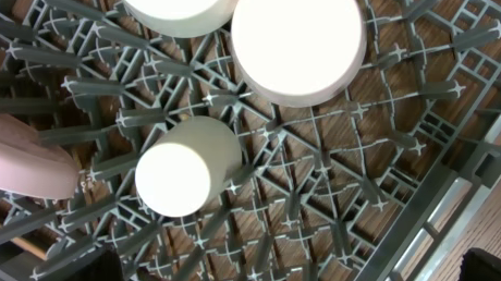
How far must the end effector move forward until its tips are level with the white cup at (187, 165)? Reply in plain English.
Moving straight along its axis, the tool tip reaches the level of the white cup at (187, 165) after 15.3 cm.
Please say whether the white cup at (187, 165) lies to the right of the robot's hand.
No
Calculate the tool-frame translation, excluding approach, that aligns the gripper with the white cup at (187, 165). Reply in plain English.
The in-plane displacement from the gripper axis to the white cup at (187, 165) amounts to 7.5 cm to the left and 5.4 cm down.
